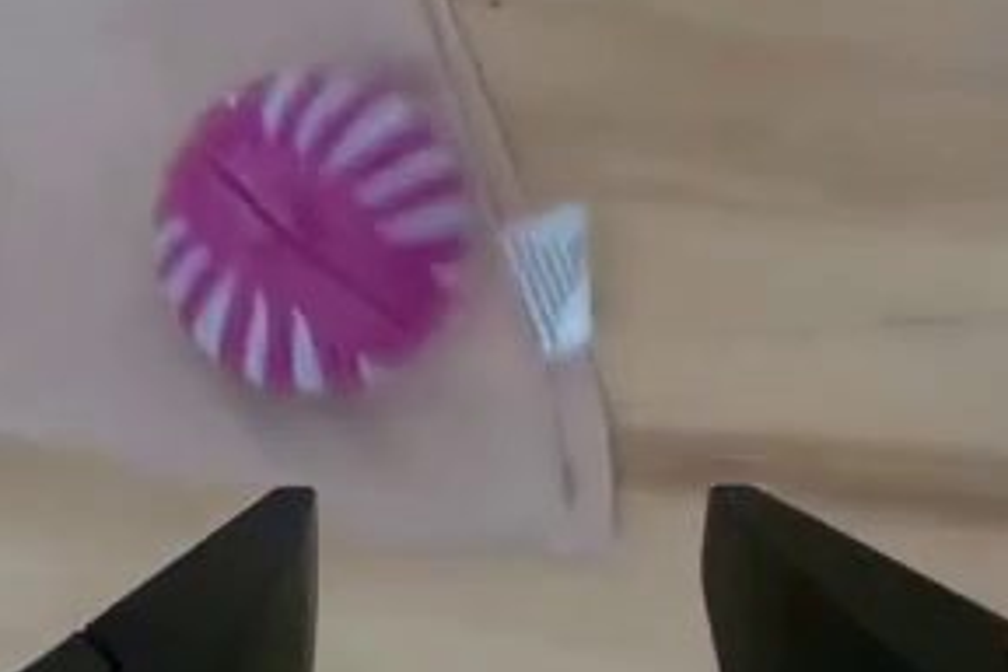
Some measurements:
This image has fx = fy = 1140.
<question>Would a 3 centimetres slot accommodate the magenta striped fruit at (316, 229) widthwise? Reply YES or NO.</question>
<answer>NO</answer>
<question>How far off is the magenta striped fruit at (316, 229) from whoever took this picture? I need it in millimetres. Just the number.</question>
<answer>189</answer>
